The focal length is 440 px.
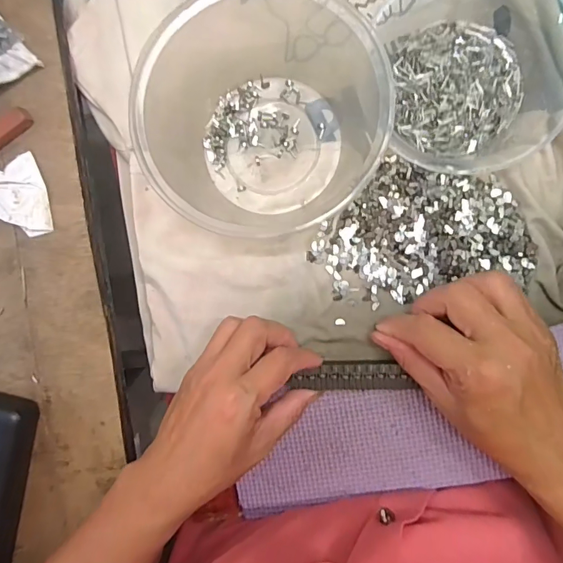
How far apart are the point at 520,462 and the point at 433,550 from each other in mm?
78

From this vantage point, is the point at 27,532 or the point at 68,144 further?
the point at 27,532

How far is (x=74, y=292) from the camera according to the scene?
29.4 cm

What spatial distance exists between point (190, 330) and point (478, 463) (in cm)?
22.5

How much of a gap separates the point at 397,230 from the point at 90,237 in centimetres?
21.0

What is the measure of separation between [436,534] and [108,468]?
21.9 centimetres

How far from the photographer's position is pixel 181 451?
0.266 m

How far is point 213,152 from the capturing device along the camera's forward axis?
0.314m

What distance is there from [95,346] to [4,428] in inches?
3.00

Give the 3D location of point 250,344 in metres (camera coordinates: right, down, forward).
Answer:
(-0.020, 0.039, 0.275)

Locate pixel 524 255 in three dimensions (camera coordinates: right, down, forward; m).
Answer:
(0.157, -0.017, 0.292)

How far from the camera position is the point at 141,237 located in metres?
0.306

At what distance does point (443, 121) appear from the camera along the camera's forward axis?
0.947ft

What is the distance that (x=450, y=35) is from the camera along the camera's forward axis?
28.5cm

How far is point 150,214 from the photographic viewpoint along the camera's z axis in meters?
0.305

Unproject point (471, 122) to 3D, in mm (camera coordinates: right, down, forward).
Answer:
(123, -104, 287)

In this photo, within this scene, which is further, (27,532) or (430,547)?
(27,532)

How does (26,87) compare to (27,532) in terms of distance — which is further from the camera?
(27,532)

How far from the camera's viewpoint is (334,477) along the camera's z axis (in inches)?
12.89

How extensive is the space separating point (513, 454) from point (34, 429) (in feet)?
1.011

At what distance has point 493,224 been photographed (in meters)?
0.292
